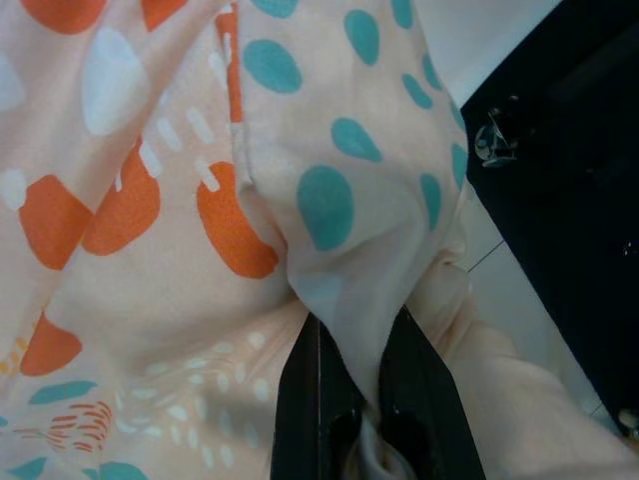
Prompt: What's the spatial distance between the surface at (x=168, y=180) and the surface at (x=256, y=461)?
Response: approximately 9.2cm

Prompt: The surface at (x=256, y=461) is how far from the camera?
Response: approximately 12.7cm

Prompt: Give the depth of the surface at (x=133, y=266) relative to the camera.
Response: approximately 9.5cm

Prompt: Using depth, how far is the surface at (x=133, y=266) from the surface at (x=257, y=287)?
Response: approximately 2.9cm

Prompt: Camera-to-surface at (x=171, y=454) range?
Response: approximately 12.9cm

